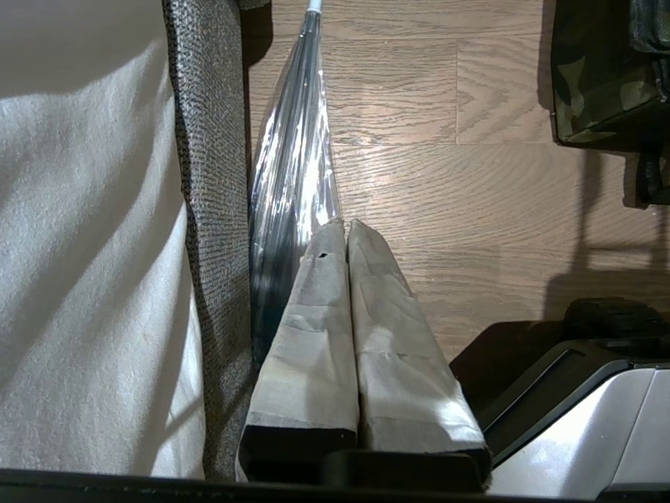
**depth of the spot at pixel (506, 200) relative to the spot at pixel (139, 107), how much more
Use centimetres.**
41.0 cm.

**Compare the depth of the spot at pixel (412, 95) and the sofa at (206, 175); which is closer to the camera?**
The sofa at (206, 175).

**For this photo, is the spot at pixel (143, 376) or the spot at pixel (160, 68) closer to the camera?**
The spot at pixel (143, 376).

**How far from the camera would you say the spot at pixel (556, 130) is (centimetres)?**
60.0 cm.

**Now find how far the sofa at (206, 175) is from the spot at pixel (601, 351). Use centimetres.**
38.2 cm.

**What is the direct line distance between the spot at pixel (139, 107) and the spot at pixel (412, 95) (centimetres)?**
45.3 cm.

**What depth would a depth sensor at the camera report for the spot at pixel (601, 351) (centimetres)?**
43.0 cm.

